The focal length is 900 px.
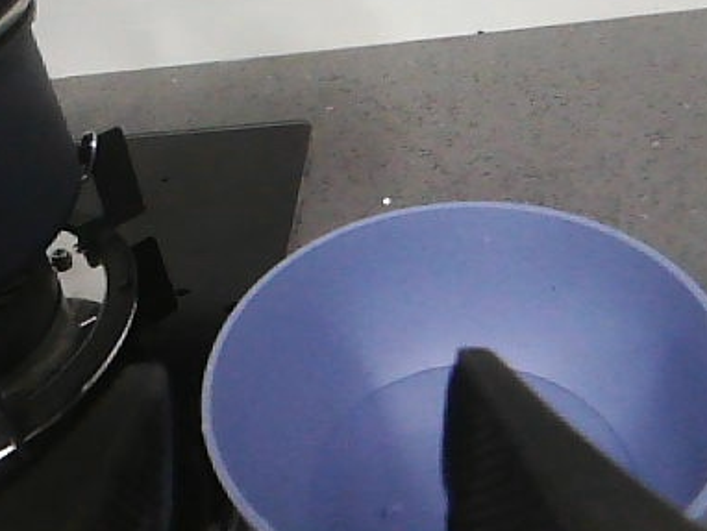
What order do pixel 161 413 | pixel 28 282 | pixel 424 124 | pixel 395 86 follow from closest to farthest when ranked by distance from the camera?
pixel 161 413 < pixel 28 282 < pixel 424 124 < pixel 395 86

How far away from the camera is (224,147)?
514 millimetres

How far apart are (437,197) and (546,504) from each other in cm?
37.9

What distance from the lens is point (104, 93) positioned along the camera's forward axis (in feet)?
1.950

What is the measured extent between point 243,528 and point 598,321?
14.0 centimetres

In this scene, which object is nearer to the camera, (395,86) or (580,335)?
(580,335)

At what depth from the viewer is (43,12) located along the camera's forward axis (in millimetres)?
591

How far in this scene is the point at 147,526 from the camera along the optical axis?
0.332ft

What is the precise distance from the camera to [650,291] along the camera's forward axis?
0.289 metres

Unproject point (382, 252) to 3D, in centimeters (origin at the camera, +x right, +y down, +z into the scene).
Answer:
(1.0, -0.5, 33.3)

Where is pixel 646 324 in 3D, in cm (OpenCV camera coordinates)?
(9.2, 1.8, 29.3)

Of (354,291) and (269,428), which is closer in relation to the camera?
(269,428)

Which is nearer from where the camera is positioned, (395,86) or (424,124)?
(424,124)

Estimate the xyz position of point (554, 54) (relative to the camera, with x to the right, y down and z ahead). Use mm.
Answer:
(123, -129, 550)

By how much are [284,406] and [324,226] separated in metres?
0.154

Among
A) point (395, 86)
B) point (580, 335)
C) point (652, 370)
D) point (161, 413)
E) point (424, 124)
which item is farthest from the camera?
point (395, 86)

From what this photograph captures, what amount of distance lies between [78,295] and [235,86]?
0.695ft

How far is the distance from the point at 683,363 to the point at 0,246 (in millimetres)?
233

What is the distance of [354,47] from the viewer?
599 mm

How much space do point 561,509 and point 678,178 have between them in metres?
0.391

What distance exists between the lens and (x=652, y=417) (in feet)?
0.951

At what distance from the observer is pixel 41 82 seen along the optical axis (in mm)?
344

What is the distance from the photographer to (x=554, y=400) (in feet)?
1.066
